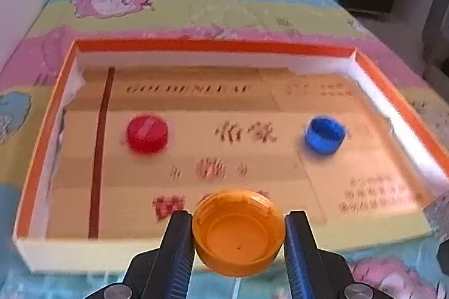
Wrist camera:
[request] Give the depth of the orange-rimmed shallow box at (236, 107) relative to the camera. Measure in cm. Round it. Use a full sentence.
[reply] Looking through the camera, the orange-rimmed shallow box at (236, 107) is about 32cm away.
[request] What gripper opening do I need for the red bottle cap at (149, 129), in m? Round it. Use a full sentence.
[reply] To grasp the red bottle cap at (149, 129), the gripper must open about 0.03m.
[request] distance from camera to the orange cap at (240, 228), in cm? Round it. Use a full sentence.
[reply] In camera coordinates, the orange cap at (240, 228) has a depth of 12cm.
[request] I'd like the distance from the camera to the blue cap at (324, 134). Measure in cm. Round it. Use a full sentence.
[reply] Measured from the camera, the blue cap at (324, 134) is 30cm away.
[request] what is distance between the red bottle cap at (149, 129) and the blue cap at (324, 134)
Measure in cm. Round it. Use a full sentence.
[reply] The blue cap at (324, 134) lies at a distance from the red bottle cap at (149, 129) of about 14cm.
